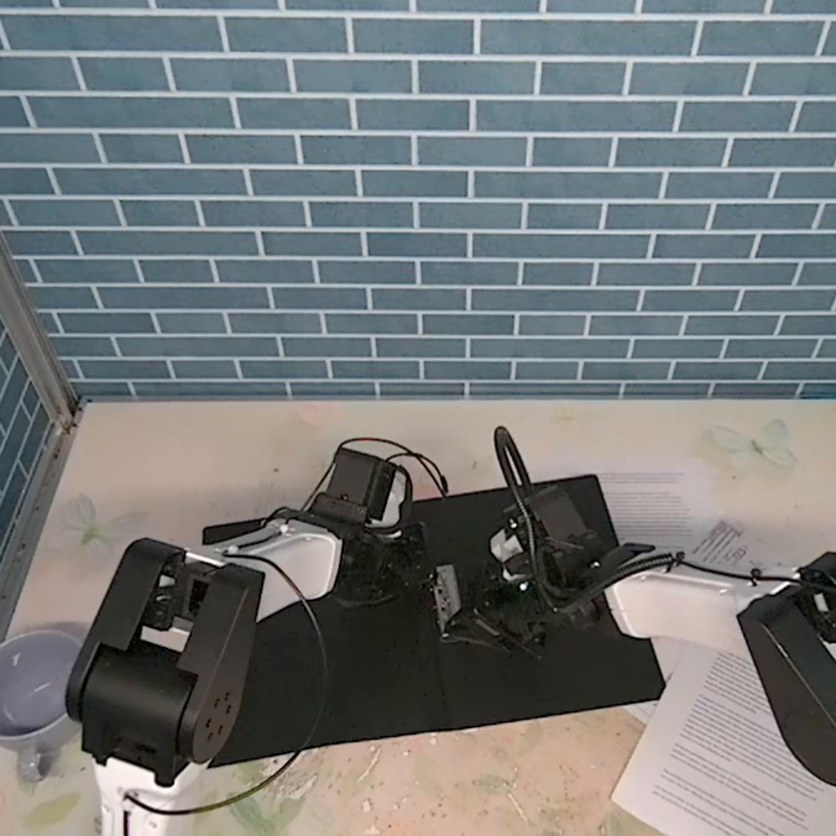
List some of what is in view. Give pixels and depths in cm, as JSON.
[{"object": "orange black file folder", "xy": [327, 664], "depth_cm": 57.5}, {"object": "technical drawing paper sheet", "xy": [725, 543], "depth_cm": 109.1}]
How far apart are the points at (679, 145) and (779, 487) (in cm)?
44.9
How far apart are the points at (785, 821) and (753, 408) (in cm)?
56.6
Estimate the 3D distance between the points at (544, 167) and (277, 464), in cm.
49.4
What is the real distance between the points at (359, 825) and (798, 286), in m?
0.818
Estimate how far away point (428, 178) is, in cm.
102.1
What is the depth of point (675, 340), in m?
1.209
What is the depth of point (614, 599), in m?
0.753
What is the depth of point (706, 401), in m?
1.287
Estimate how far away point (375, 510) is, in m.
0.882
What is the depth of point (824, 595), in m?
0.629
